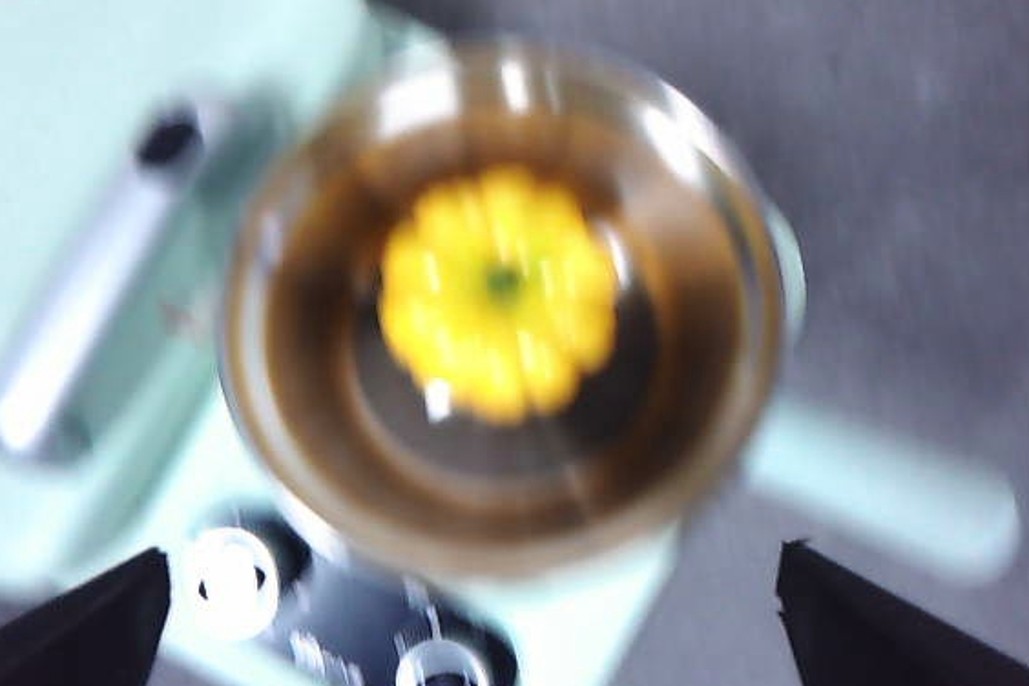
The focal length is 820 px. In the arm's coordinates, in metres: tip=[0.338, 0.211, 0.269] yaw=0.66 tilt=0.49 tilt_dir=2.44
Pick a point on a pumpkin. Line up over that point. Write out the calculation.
Pumpkin: pixel (498, 291)
Spot straight below the gripper: (516, 522)
Gap right in the image ≈ -0.007 m
Gap up in the image ≈ 0.071 m
Image right, in the arm's axes = (cos(yaw), sin(yaw)) = (cos(0.66), sin(0.66)) = (0.790, 0.613)
Image up, in the arm's axes = (-sin(yaw), cos(yaw)) = (-0.613, 0.790)
Move = gap right * image right + gap up * image up = -0.007 * (0.790, 0.613) + 0.071 * (-0.613, 0.790) = (-0.049, 0.052) m
Target = tip + move = (0.338, 0.211) + (-0.049, 0.052) = (0.289, 0.263) m
Length of the move = sqrt((-0.049)^2 + 0.052^2) = 0.071 m
Already lined up (within 0.02 m)? 0.071 >= 0.02, so no
